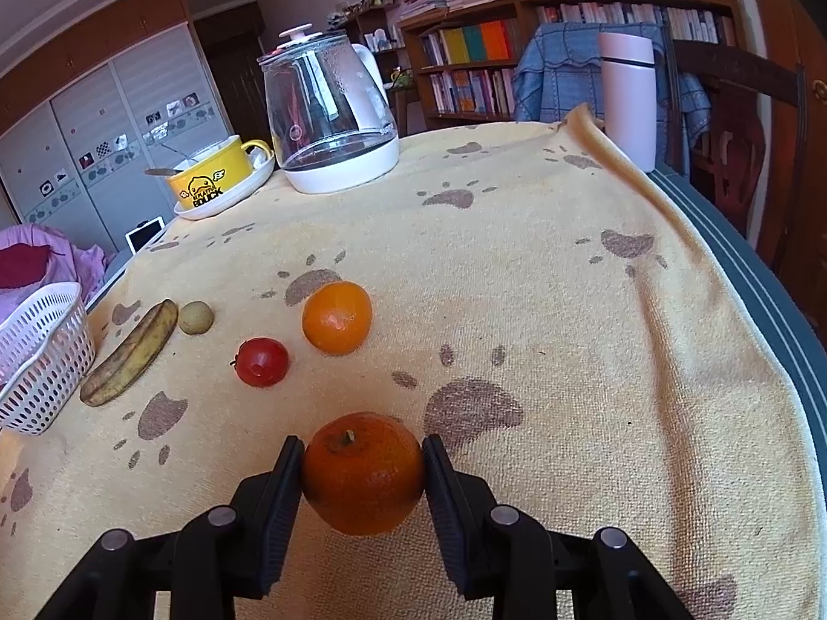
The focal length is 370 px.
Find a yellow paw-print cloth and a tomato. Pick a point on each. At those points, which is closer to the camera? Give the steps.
Yellow paw-print cloth: pixel (577, 325), depth ≈ 17.6 cm
Tomato: pixel (261, 361), depth ≈ 19.7 cm
Depths: 17.6 < 19.7
Answer: yellow paw-print cloth
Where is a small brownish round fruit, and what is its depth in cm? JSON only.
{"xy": [196, 316], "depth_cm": 26.0}
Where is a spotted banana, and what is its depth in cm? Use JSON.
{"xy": [132, 352], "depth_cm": 24.1}
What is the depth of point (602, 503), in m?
0.112
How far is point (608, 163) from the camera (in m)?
0.295
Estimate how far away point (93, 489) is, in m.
0.182
